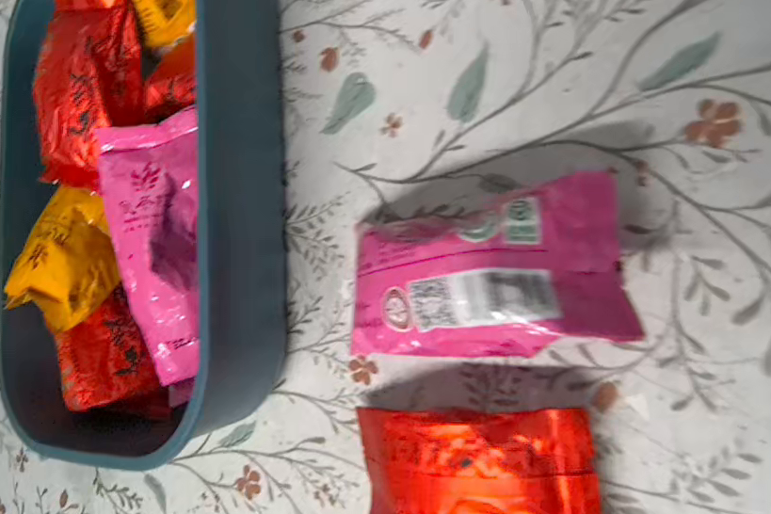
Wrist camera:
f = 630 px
Depth to the small pink tea bag at column 505, row 281, please.
[A] 4 inches
[B] 2 inches
[C] 8 inches
Answer:
[C] 8 inches
What is the real-world size of the small pink tea bag at column 505, row 281 at its longest?
[A] 4 inches
[B] 1 inch
[C] 2 inches
Answer:
[A] 4 inches
Estimate the distance between the camera and the shiny red foil tea bag at column 481, row 480.
[A] 2 inches
[B] 9 inches
[C] 4 inches
Answer:
[B] 9 inches
